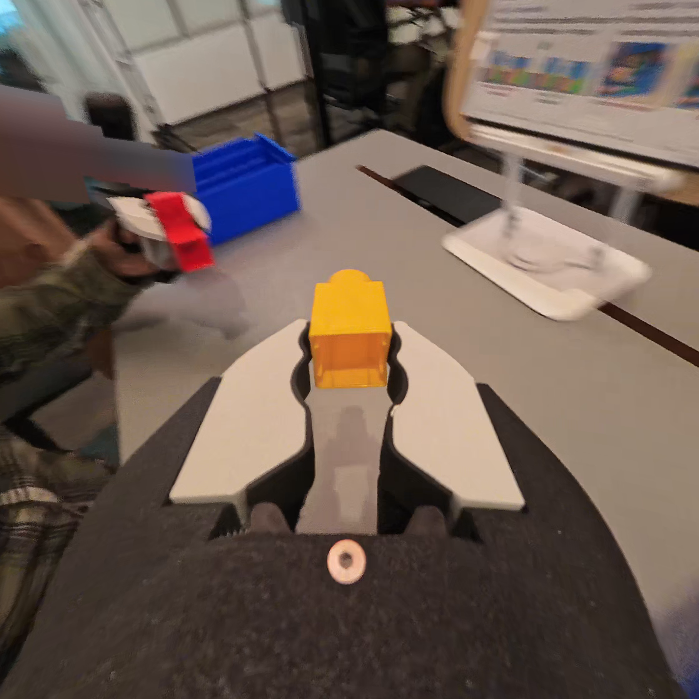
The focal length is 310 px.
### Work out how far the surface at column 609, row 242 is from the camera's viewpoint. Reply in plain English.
37.9 centimetres.

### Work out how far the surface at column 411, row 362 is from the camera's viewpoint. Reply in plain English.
10.1 centimetres.

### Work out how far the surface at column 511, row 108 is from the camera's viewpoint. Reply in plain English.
34.4 centimetres.

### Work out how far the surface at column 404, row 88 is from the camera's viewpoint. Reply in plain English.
341.0 centimetres.

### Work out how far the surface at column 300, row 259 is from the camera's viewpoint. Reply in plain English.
54.8 centimetres.

